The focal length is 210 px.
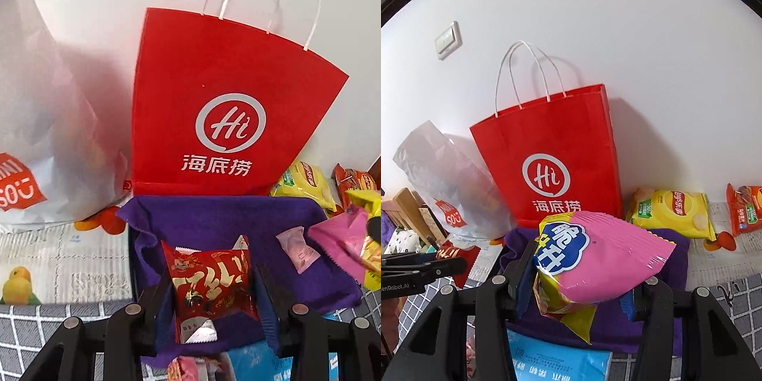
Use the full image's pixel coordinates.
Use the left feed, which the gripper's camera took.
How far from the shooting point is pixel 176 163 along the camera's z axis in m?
0.28

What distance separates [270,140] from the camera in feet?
0.84

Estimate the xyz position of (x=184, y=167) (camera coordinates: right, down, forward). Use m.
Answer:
(-0.008, -0.031, 0.283)

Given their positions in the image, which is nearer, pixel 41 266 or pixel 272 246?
pixel 41 266

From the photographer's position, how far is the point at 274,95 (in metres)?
0.21

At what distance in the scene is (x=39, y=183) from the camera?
0.19 meters

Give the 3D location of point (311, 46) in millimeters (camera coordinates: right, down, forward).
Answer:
(186, -248, 249)

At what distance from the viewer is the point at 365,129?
0.39m

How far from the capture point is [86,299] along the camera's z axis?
0.21m

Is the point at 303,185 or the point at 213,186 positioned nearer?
the point at 213,186

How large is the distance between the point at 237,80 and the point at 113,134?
0.703 ft

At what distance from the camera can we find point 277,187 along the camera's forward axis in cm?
36.0

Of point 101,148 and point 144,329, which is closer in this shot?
point 144,329

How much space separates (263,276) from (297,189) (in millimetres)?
329

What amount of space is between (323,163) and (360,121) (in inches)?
6.08

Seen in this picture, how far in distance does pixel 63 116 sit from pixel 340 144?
21.57 inches

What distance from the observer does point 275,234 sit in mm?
326
